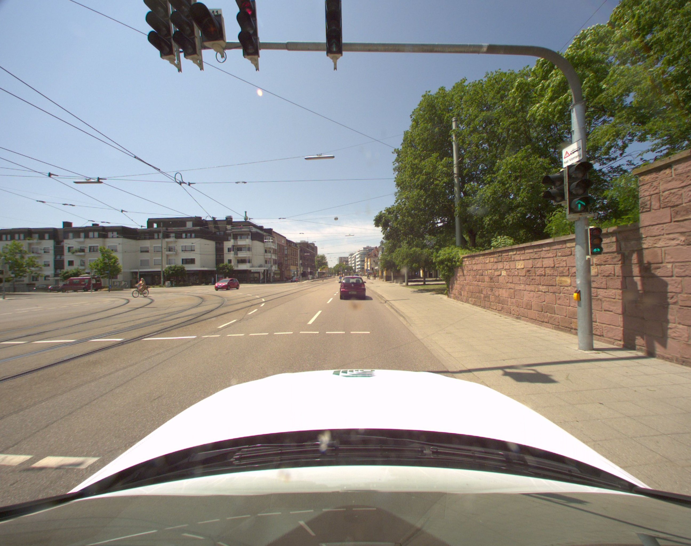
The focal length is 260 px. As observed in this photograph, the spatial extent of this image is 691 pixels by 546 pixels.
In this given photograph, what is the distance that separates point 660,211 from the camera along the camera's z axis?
12.7 feet

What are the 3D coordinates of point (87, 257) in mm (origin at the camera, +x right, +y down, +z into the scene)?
(-52793, -2779, 51854)

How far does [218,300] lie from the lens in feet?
62.7

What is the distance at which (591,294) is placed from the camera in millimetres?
5096

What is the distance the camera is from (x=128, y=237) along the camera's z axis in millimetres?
54089

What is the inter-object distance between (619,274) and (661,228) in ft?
3.15

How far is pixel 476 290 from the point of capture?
9.99m

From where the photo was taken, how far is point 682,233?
360 cm

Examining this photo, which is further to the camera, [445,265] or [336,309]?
[445,265]

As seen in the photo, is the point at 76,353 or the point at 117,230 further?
the point at 117,230

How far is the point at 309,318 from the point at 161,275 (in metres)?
52.1

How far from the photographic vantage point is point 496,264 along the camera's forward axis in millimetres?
8447

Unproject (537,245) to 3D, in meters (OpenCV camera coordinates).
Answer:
(4.75, -0.64, 6.57)

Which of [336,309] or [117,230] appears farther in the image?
[117,230]

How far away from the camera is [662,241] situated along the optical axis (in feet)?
12.6

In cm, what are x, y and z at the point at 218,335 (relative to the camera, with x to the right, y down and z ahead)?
(-361, 172, 708)

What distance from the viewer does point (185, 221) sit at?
58.7 metres

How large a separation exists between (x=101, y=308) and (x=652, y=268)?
2256 centimetres

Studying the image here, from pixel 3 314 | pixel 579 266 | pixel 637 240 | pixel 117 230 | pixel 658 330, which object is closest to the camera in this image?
pixel 658 330

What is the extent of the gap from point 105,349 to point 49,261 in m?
72.2

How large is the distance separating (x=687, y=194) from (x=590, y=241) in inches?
44.0

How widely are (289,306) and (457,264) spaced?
8.31m

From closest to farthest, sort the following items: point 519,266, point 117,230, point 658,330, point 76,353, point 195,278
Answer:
point 658,330 < point 76,353 < point 519,266 < point 117,230 < point 195,278
